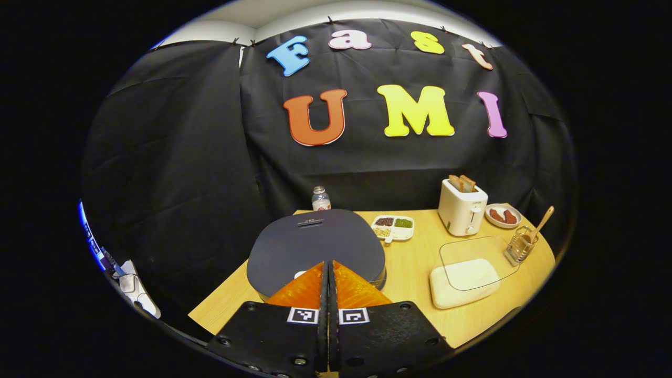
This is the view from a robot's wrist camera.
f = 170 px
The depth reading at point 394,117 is twenty-five inches.
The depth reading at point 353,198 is thirty-one inches.
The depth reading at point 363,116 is twenty-six inches.
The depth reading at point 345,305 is three inches.
